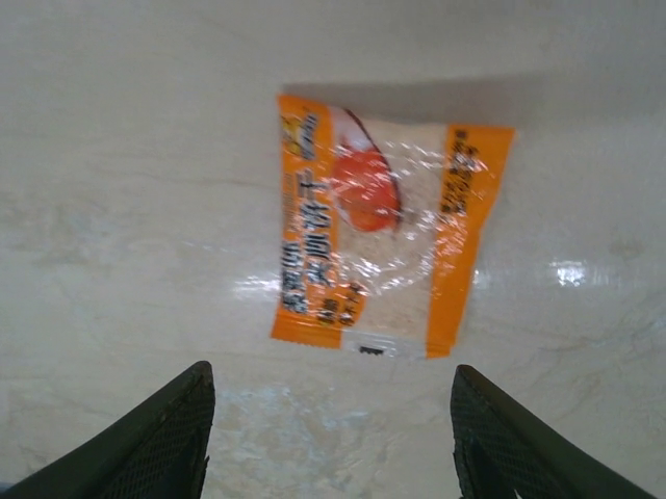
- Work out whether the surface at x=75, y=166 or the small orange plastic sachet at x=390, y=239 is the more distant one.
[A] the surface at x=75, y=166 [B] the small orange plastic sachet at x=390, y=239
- [A]
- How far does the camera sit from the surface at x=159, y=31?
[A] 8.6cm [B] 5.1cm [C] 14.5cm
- [C]
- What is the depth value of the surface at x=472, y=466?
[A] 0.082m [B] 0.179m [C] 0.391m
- [A]
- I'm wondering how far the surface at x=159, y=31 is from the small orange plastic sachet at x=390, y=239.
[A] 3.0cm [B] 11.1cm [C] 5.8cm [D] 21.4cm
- [B]
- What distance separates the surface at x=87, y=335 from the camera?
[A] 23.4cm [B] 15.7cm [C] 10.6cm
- [A]
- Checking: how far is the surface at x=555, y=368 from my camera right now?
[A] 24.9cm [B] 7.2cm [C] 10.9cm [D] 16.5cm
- [D]
